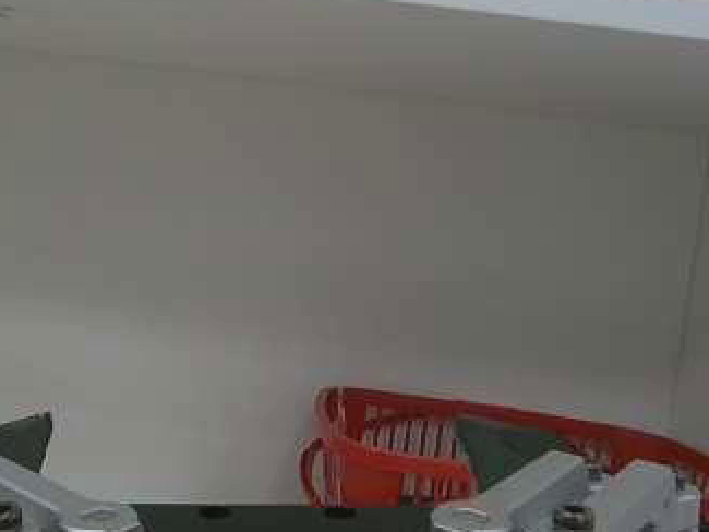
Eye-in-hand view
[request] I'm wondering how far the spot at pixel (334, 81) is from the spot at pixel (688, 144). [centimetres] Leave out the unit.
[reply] 25.4
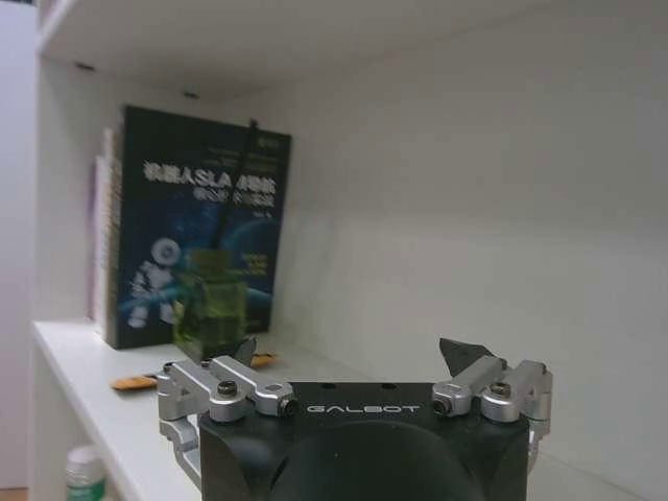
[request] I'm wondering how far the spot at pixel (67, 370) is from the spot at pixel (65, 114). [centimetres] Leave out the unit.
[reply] 32.8
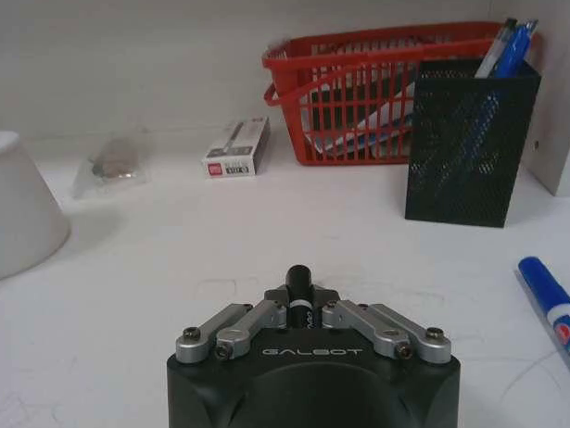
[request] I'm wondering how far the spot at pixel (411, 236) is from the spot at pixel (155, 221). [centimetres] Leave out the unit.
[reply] 22.4
